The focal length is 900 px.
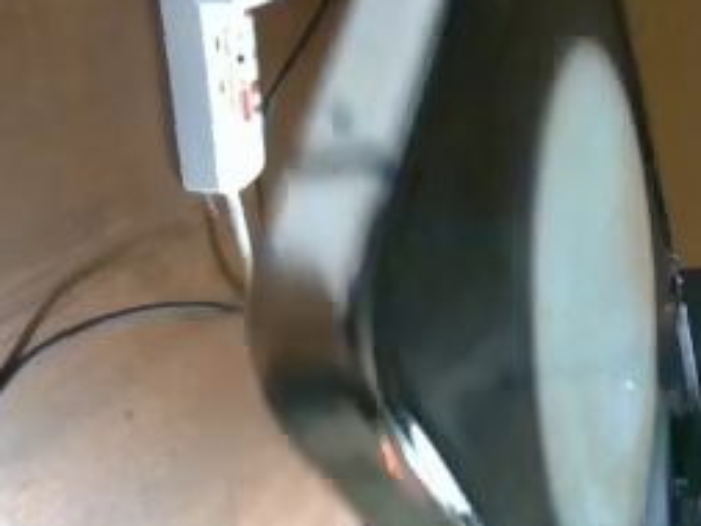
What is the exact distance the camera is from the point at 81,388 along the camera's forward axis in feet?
1.497

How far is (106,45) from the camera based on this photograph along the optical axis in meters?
0.459

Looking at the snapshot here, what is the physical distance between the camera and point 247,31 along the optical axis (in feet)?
1.742

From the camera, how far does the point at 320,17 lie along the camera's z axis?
2.188ft

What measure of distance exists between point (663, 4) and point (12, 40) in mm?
558

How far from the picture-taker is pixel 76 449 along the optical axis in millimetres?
454

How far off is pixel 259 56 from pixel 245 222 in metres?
0.106

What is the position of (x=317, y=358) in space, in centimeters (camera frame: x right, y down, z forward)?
(-0.2, 0.5, 5.0)

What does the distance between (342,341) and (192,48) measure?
46.7 centimetres

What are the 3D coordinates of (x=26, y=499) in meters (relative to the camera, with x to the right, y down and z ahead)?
(-0.152, 0.112, 0.425)

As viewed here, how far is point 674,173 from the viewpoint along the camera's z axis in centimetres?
79.8

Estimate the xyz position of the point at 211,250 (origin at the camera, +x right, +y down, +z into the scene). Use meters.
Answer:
(-0.083, -0.006, 0.560)

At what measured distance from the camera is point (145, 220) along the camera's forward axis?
0.496m

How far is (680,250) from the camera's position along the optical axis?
81.4 centimetres

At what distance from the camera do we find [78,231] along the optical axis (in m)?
0.447
